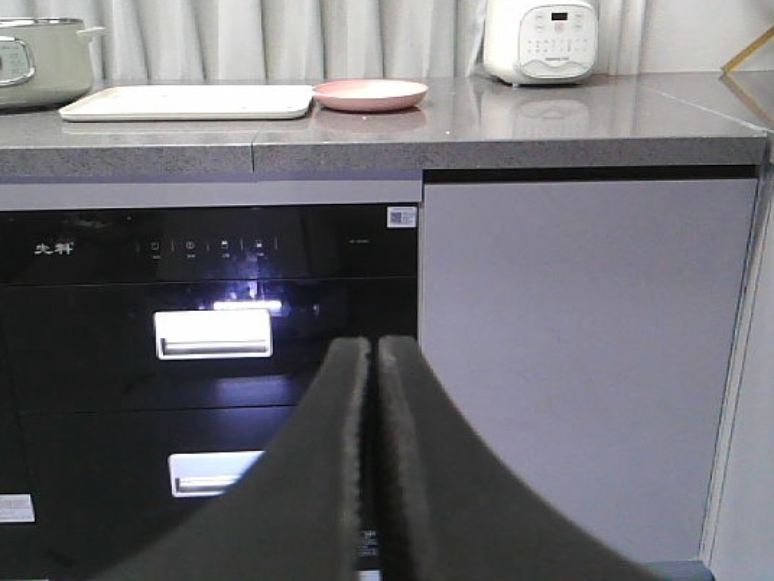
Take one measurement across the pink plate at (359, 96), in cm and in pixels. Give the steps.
Physical span ≈ 17.7 cm
Edge pixels: (314, 96), (423, 96)
Span in the image = 423 - 314 = 109 px
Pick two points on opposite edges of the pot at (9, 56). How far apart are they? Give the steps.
Physical span ≈ 13.5 cm
Edge pixels: (8, 19), (12, 106)
Span in the image = sqrt((12 - 8)^2 + (106 - 19)^2) = 87 px
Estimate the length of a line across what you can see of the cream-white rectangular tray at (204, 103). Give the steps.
Physical span ≈ 38.3 cm
Edge pixels: (72, 103), (309, 103)
Span in the image = 309 - 72 = 237 px
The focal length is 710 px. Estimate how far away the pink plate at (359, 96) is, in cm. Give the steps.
Depth = focal length * physical span / span in the image = 710 * 17.7 / 109 = 115.3 cm
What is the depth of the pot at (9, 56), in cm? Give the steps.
Depth = focal length * physical span / span in the image = 710 * 13.5 / 87 = 110.2 cm
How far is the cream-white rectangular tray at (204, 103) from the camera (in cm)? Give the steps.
Depth = focal length * physical span / span in the image = 710 * 38.3 / 237 = 114.7 cm
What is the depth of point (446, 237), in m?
1.00
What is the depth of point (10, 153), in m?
0.93
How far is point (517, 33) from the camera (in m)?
1.33
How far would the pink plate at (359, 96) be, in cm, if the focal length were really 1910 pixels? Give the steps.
Depth = focal length * physical span / span in the image = 1910 * 17.7 / 109 = 310.2 cm
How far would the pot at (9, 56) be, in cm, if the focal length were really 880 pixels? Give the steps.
Depth = focal length * physical span / span in the image = 880 * 13.5 / 87 = 136.6 cm
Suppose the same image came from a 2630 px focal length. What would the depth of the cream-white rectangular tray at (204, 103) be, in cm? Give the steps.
Depth = focal length * physical span / span in the image = 2630 * 38.3 / 237 = 425.0 cm
